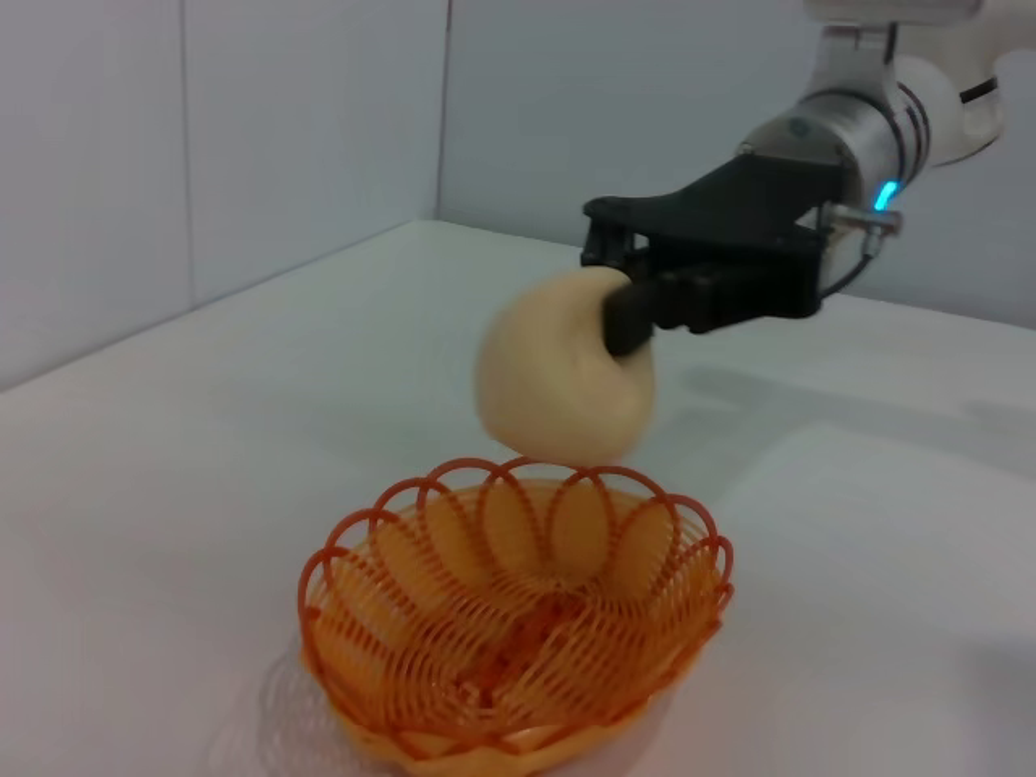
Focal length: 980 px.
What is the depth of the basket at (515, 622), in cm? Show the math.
Physical size ~ 14.2 cm
Opposite edges: (298, 617), (722, 617)
Apparent size = 722 - 298 = 424 px
Depth = focal length * physical size / apparent size = 980 * 14.2 / 424 = 32.8 cm
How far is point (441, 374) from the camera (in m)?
0.62
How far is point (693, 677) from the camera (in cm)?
37.5
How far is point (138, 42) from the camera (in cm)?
56.5
